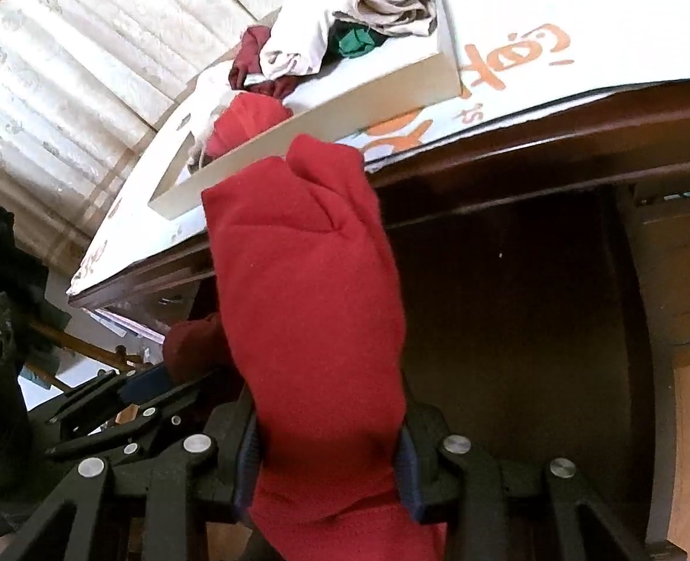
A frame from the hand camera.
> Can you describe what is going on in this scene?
A black gripper is holding up a piece of folded cloth in front of a dark wooden table. On the table, a shallow open box holds more bundled cloth items, and a patterned curtain hangs behind it.
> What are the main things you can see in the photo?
Gripper, cloth items, shallow box, wooden table, curtain
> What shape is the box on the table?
It is a shallow, rectangular tray with low straight sides.
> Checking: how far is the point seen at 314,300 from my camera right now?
The camera depth at the point seen at 314,300 is 89mm.
